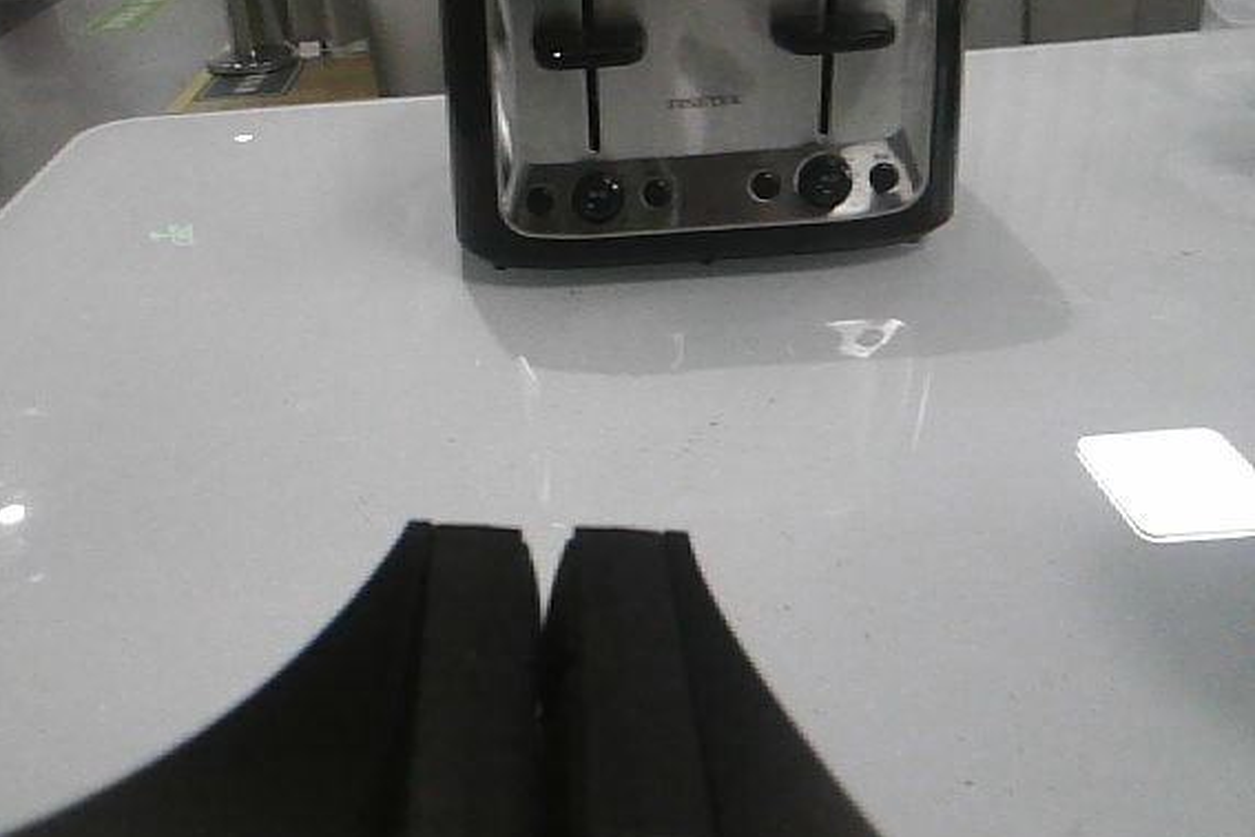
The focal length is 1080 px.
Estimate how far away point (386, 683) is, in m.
0.085
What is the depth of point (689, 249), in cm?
56.4
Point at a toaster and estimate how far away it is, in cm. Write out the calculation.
Location: (702, 65)
Opposite edges: (446, 71), (959, 71)
Size in the image = 959 - 446 = 513 px
Real size ~ 25.0 cm
Depth = focal length * real size / size in the image = 1080 * 25.0 / 513 = 52.6 cm
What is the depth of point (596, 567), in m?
0.108
